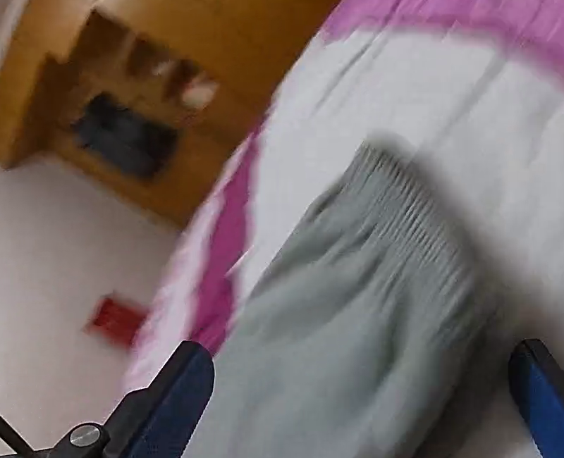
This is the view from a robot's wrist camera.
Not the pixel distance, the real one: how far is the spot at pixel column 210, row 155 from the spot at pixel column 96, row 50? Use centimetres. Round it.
They're about 137 centimetres apart.
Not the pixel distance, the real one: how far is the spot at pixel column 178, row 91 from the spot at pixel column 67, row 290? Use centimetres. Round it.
They're about 168 centimetres apart.
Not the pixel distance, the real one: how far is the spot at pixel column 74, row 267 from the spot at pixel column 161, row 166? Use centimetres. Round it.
They're about 119 centimetres apart.
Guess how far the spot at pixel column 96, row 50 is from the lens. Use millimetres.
I'd say 3210 millimetres.
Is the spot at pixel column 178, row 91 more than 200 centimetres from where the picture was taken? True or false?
true
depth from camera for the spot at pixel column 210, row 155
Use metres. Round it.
That's 3.58 metres.
